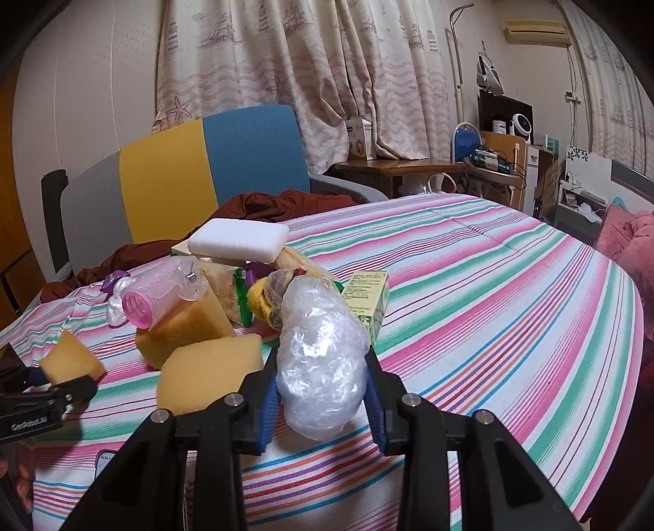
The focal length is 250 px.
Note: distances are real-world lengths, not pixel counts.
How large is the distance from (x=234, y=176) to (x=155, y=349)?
2.780ft

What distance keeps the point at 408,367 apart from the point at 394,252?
18.4cm

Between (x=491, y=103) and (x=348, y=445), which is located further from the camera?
(x=491, y=103)

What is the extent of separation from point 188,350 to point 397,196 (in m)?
1.033

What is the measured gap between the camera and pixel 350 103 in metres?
0.975

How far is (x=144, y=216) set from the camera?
2.489 feet

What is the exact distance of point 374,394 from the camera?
0.274 ft

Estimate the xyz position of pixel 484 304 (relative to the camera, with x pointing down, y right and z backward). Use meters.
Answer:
(0.018, 0.156, -0.202)

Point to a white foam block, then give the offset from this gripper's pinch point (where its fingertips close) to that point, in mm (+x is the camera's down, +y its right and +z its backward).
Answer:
(239,241), offset (-80, -82, -109)

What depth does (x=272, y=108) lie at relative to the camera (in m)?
0.839

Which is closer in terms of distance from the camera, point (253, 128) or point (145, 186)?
point (145, 186)

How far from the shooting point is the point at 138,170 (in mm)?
703

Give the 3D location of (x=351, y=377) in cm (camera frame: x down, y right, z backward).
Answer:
(3.7, 1.2, -9.6)

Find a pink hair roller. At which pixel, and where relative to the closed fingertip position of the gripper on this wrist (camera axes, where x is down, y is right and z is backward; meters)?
[157, 298], offset (-0.028, -0.111, -0.015)

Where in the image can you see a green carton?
(366, 298)

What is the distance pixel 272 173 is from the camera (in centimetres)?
89.7

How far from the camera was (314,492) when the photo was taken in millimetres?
95

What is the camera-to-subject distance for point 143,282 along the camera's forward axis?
0.487 ft

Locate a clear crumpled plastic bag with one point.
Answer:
(323, 355)

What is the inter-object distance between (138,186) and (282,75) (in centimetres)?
78.0

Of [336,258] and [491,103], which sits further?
[491,103]
